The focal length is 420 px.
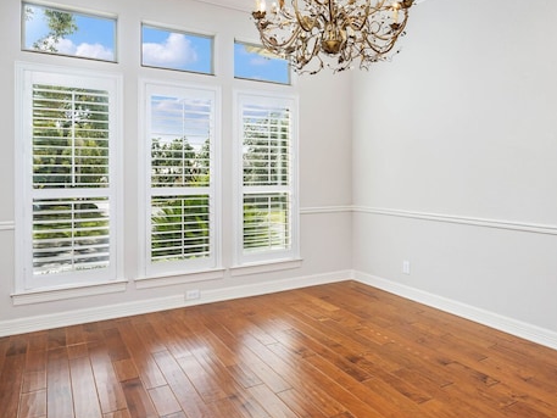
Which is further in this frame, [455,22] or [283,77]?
[283,77]

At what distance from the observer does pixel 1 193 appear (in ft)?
11.3

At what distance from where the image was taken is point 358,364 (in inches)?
117

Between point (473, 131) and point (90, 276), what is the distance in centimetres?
367

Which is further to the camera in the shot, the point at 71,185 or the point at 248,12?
the point at 248,12

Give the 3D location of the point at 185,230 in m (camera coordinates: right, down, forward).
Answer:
(-0.92, 0.21, 4.22)

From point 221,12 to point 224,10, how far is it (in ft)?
0.17

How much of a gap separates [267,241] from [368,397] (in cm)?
240

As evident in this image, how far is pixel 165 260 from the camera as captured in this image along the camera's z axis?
13.6ft

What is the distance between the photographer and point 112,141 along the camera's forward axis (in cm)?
380

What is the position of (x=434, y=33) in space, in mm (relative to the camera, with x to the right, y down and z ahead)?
(1536, -1731, 4002)

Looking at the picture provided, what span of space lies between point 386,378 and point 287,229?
2.33 metres

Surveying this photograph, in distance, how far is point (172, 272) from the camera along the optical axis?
4.19 meters

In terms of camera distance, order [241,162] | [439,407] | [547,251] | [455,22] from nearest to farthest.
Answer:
[439,407] < [547,251] < [455,22] < [241,162]

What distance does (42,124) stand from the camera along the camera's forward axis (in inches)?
138

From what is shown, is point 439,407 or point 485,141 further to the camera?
point 485,141

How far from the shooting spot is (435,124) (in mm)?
4062

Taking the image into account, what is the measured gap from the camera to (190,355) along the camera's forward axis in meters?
3.14

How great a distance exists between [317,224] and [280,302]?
1.11 metres

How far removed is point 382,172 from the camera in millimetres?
4755

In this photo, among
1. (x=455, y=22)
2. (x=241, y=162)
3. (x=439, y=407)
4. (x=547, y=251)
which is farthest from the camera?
(x=241, y=162)

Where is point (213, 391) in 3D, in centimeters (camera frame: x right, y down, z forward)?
(-39, 110, 263)

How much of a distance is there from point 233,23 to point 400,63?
6.03 ft
